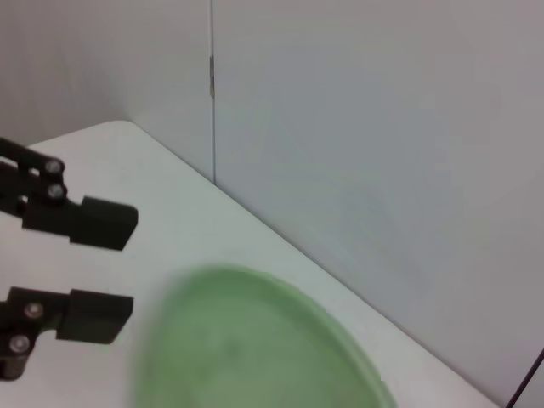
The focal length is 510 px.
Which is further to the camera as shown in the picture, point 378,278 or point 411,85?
point 378,278

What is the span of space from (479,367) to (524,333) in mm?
62

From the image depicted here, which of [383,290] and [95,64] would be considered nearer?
[383,290]

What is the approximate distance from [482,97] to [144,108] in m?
0.490

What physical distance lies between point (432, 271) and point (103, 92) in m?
0.575

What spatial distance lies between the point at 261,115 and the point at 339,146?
0.105 meters

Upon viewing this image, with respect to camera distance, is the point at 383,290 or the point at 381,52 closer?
the point at 381,52

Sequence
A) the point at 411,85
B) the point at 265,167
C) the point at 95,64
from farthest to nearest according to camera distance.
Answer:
the point at 95,64 → the point at 265,167 → the point at 411,85

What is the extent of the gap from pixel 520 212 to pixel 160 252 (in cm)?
34.3

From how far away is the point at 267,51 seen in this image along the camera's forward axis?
0.471 meters

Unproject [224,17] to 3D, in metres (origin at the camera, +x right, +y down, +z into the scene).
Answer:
(-0.051, -0.181, 0.498)

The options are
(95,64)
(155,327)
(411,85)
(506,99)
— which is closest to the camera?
(506,99)

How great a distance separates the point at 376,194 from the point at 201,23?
0.256m

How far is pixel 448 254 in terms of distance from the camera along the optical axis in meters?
0.404

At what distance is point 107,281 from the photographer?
0.493m

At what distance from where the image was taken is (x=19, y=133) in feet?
3.963

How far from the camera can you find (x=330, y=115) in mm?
442

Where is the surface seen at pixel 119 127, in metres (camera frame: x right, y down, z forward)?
(-0.224, -0.111, 0.734)

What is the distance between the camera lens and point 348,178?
0.456 m

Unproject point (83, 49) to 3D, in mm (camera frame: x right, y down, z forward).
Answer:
(-287, -231, 770)

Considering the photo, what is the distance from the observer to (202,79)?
0.570 m

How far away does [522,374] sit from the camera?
398 millimetres

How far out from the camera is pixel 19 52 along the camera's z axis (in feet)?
3.264
